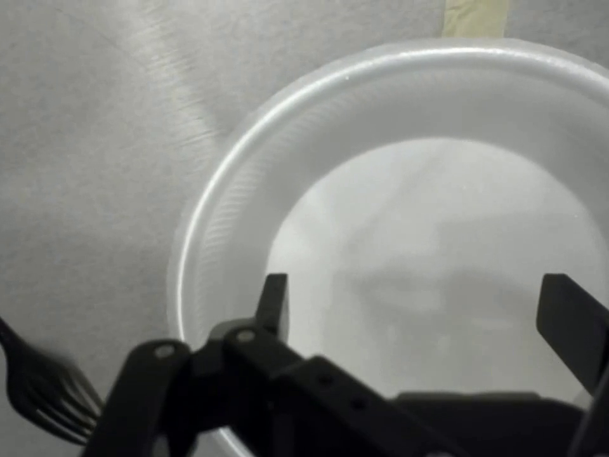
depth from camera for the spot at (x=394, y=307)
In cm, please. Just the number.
20.9
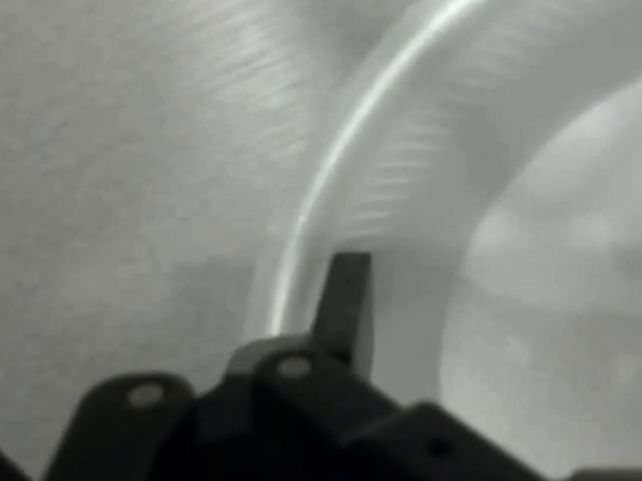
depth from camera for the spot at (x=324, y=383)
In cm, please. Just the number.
11.6
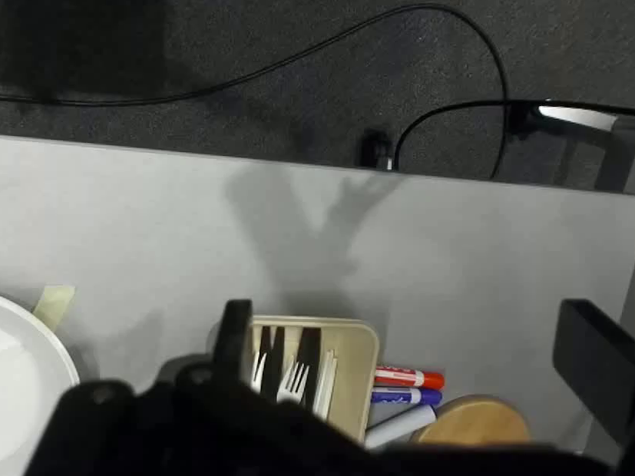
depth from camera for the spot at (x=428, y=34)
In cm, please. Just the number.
133.8
